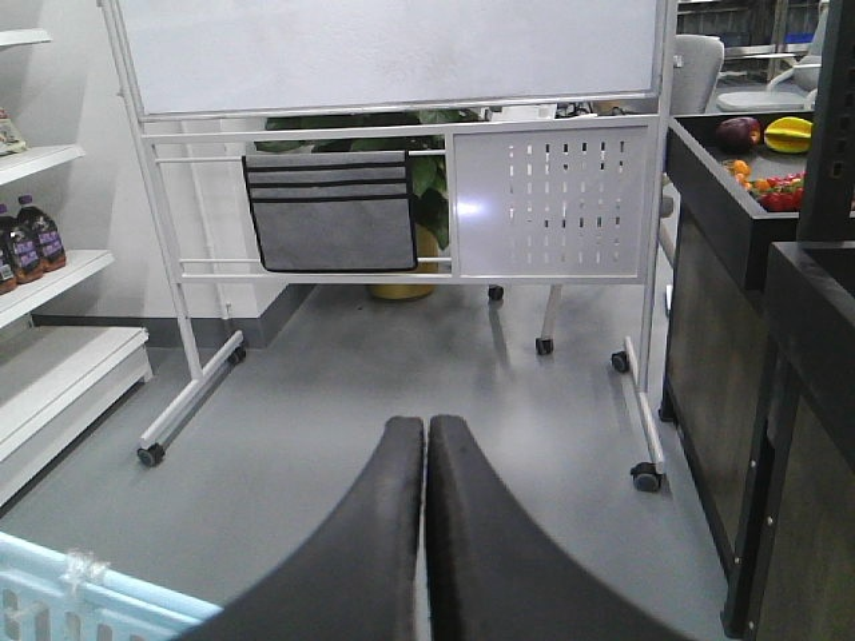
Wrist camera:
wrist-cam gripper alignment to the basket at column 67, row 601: Left 7.1 inches; down 7.6 inches
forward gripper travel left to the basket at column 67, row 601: 6.3 inches
